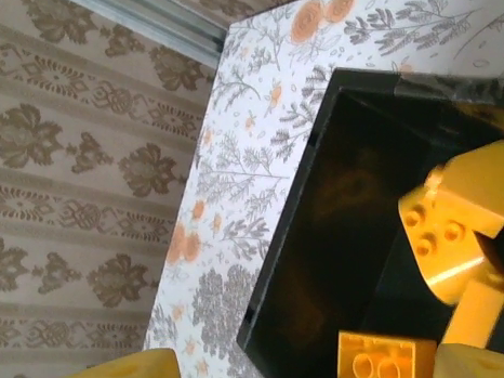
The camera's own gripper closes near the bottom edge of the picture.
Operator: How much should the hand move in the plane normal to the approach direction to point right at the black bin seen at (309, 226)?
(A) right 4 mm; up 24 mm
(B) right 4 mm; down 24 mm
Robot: B
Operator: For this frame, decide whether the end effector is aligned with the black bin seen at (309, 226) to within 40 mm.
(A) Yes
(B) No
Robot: A
